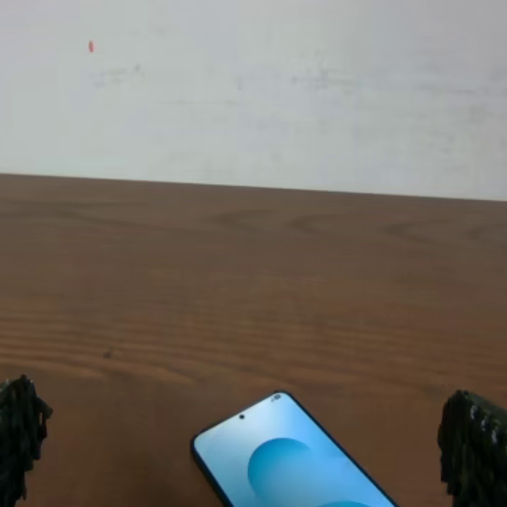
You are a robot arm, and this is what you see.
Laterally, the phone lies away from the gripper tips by 1.9 centimeters right.
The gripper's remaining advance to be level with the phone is 10.9 centimeters.
